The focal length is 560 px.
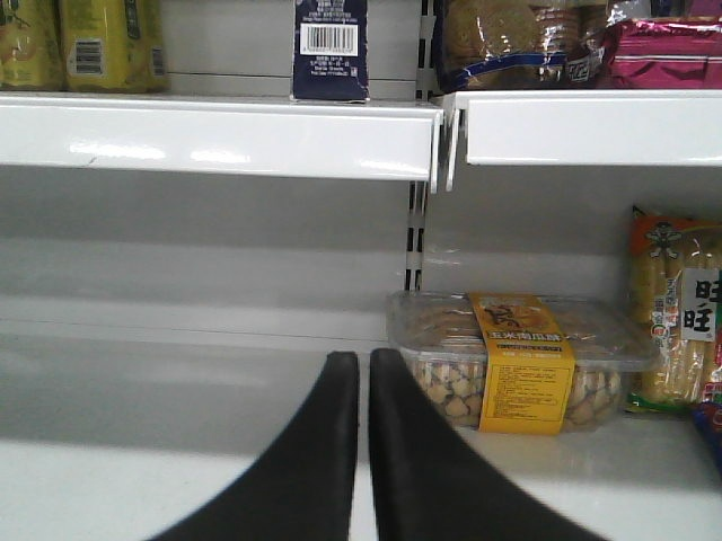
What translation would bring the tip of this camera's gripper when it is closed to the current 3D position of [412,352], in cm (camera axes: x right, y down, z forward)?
(4.6, 6.0, 37.3)

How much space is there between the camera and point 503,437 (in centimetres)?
51.1

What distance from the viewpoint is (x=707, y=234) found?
55.1 cm

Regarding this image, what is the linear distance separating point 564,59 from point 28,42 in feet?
1.374

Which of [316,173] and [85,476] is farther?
[85,476]

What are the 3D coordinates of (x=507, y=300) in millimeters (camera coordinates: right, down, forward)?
(154, 53, 587)

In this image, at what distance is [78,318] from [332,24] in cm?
54.2

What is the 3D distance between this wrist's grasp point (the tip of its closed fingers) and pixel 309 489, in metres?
0.053

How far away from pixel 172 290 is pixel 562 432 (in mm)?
450

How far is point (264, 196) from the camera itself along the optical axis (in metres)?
0.625

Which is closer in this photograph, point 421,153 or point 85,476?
point 421,153

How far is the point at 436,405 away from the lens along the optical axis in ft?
1.704

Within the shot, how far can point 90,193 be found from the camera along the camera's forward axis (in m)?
0.639

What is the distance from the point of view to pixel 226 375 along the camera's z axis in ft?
2.007

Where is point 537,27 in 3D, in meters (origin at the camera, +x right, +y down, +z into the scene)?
(0.144, -0.181, 0.456)

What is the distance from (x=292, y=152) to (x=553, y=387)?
0.342m

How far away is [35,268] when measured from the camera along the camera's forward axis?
669mm

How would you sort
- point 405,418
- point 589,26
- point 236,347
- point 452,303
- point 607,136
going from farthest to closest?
point 236,347
point 452,303
point 589,26
point 607,136
point 405,418

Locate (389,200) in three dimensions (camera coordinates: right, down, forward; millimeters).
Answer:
(32, -56, 615)

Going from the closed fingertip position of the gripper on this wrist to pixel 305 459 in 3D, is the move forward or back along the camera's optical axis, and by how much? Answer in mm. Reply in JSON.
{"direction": "back", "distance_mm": 45}

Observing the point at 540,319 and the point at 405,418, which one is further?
the point at 540,319

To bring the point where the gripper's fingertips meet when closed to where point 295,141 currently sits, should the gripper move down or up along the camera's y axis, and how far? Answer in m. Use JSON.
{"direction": "up", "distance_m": 0.080}

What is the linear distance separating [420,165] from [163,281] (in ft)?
1.614

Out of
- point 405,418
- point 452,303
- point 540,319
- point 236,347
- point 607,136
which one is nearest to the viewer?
point 405,418

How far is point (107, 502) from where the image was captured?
43.1 cm

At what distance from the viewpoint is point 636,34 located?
309 mm

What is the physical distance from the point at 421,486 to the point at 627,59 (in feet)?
1.042
